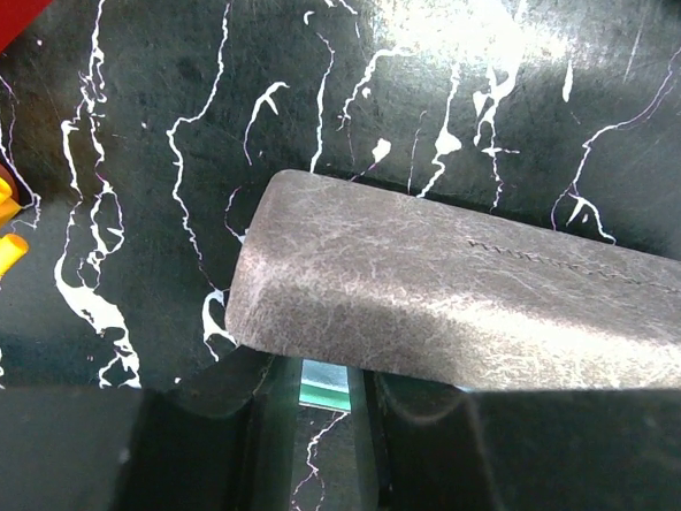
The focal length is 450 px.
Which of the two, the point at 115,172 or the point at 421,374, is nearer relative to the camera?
the point at 421,374

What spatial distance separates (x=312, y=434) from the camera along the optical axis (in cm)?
19.7

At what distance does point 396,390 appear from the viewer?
0.078 m

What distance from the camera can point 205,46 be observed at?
13.2cm

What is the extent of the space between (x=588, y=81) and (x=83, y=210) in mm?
169

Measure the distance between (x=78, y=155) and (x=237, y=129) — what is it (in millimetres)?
53

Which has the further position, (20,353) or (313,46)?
(20,353)

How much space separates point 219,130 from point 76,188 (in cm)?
5.4

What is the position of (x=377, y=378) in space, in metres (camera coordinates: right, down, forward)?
(0.007, 0.024, 0.089)

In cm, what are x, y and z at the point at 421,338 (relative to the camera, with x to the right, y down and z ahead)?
(1.5, 1.6, 8.6)

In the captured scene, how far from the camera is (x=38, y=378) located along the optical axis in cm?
18.2

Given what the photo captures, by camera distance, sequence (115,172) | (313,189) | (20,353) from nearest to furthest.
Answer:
1. (313,189)
2. (115,172)
3. (20,353)

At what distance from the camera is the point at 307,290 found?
0.269 feet

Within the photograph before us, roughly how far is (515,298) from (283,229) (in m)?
0.049

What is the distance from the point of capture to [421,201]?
0.138 metres

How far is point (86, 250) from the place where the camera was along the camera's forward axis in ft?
0.519

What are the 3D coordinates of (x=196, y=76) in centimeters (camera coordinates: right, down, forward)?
(-4.4, -5.4, 13.5)

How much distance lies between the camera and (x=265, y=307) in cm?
8.2

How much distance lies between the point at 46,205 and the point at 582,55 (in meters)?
0.179

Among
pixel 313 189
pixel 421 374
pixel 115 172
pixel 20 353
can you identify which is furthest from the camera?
pixel 20 353

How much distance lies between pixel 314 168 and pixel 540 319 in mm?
87

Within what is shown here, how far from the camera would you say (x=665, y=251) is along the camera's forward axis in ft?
0.535
